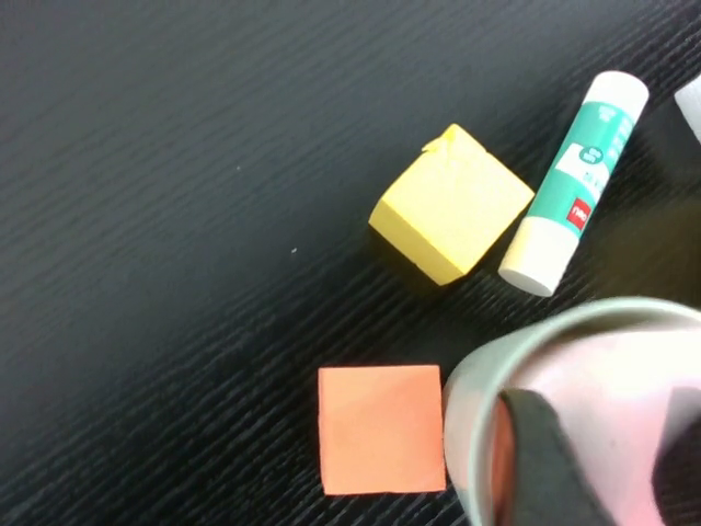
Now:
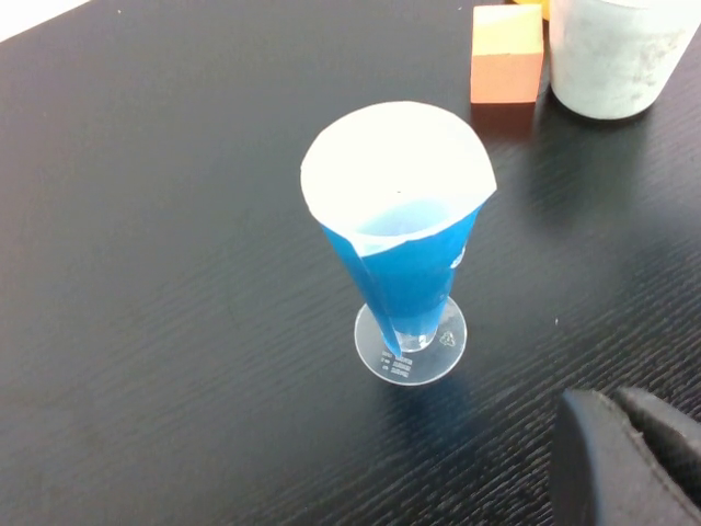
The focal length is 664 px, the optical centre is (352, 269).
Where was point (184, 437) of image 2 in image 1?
out of view
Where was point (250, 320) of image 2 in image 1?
out of view
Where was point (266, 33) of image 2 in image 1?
out of view
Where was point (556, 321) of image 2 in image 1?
out of view
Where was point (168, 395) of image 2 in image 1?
out of view
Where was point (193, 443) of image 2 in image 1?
out of view
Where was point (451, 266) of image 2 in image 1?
out of view
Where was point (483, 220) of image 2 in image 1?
out of view
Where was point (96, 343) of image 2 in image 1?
out of view
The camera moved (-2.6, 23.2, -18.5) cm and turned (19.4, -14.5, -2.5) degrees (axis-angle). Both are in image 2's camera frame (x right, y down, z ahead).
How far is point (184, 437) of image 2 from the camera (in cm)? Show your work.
Same point in image 1: out of view, so can't triangulate
Depth by eye ~ 30.3 cm
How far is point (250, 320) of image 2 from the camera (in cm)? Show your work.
Same point in image 1: out of view, so can't triangulate
Depth by eye ~ 33.2 cm
